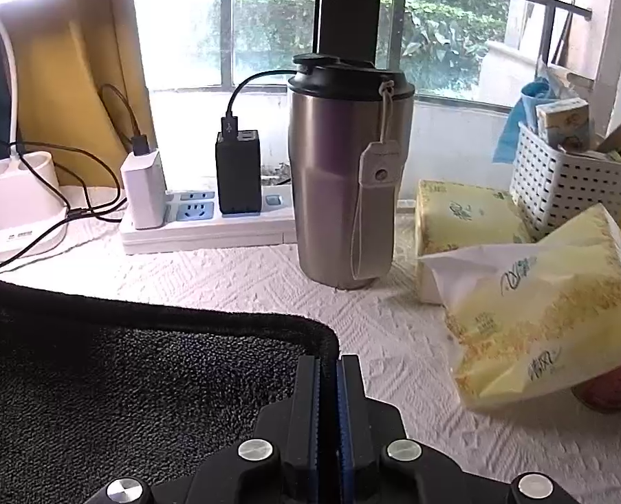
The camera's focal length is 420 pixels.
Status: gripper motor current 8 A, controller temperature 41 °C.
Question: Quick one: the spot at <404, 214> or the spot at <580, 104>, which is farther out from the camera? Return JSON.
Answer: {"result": "spot at <404, 214>"}

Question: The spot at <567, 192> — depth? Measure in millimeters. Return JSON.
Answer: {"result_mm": 300}

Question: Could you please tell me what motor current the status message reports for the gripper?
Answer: The gripper motor current is reported as 8 A.

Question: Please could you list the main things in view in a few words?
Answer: Tumbler, power strip, chargers, yellow packages, basket, black fabric, gripper

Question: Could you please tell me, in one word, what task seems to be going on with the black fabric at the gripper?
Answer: Folding

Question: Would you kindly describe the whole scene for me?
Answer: A black gripper is at the edge of a dark, fuzzy piece of fabric on a table with a white textured cover. Behind it are a power strip with chargers plugged in, a metallic tumbler, yellow patterned packages and a white basket. A window with greenery outside is in the background.

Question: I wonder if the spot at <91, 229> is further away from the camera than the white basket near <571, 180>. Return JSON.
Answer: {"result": true}

